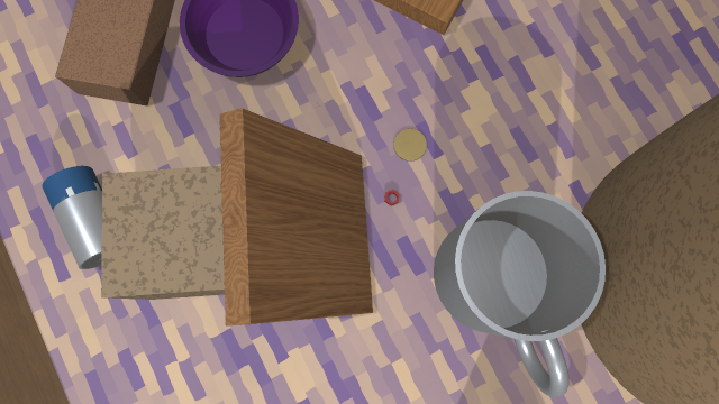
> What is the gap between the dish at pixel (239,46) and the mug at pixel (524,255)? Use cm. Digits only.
16.4
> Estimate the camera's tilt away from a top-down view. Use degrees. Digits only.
10
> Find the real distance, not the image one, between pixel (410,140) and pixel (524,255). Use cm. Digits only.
11.1
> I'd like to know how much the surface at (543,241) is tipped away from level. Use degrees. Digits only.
90
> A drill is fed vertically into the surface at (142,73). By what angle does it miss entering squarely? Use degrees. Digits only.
90
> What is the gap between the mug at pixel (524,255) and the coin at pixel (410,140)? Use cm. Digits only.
5.4
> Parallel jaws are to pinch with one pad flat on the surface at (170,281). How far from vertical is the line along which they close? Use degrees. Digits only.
0
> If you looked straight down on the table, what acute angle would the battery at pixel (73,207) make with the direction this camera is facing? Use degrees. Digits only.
28
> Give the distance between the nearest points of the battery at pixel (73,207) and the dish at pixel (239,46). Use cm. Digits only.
10.1
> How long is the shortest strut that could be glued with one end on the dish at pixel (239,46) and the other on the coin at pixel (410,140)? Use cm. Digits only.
9.5
